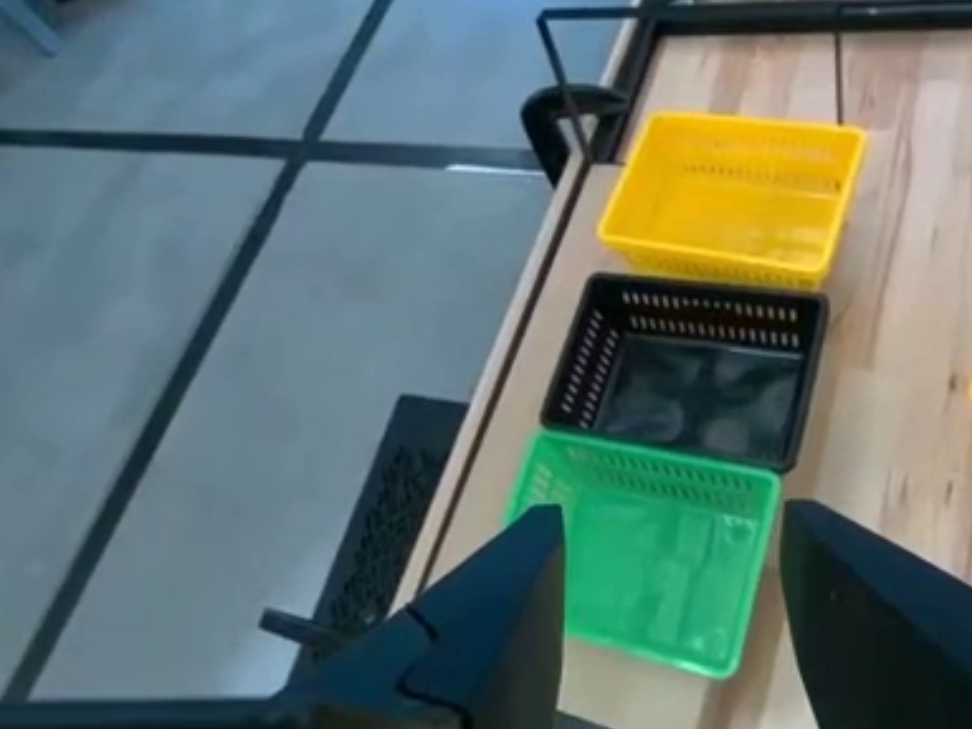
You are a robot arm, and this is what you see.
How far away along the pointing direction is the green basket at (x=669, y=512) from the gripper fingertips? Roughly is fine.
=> I'd say 37 centimetres.
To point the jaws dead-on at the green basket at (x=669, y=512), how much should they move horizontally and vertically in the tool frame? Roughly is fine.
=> Shift 4 centimetres to the right and 19 centimetres down.
